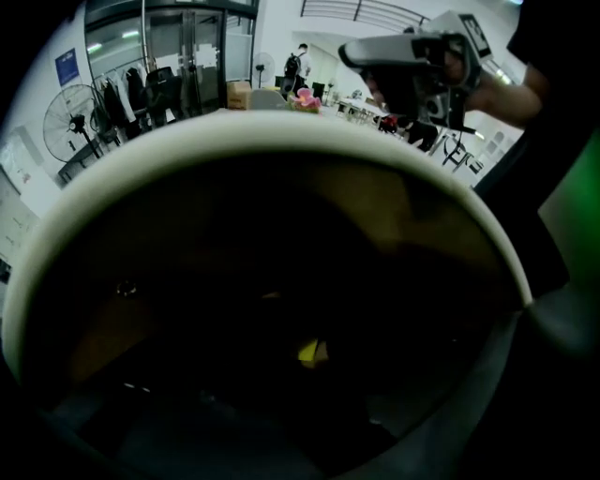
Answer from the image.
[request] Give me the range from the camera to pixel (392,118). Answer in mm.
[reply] I'd say 2254 millimeters.
